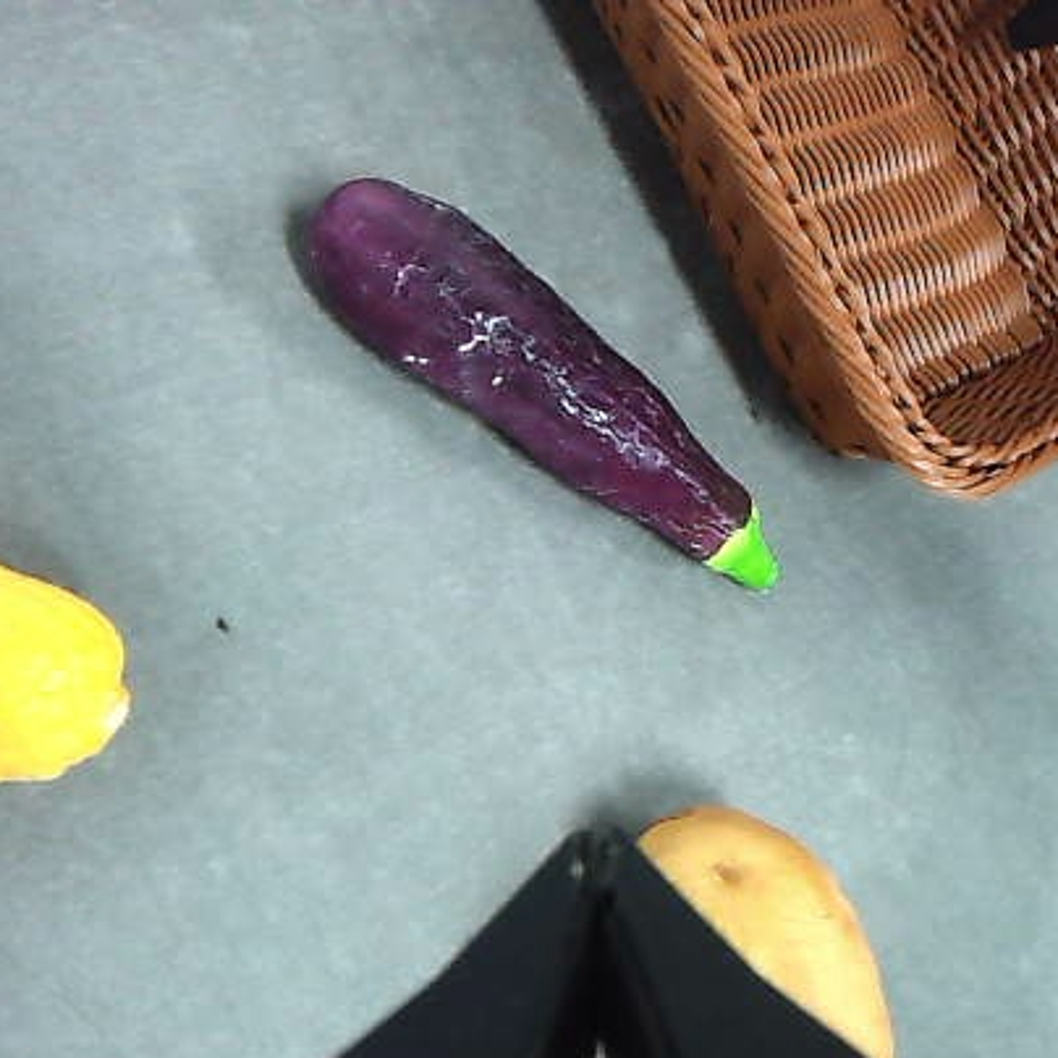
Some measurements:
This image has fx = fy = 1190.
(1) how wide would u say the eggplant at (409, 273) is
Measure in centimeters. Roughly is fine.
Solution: approximately 4 cm
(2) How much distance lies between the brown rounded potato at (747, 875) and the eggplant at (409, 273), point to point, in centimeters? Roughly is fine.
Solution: approximately 18 cm
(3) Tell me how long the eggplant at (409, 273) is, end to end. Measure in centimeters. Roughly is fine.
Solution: approximately 16 cm
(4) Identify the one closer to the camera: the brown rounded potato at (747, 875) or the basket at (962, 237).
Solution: the brown rounded potato
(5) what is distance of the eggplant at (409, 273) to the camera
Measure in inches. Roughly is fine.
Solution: approximately 12 in
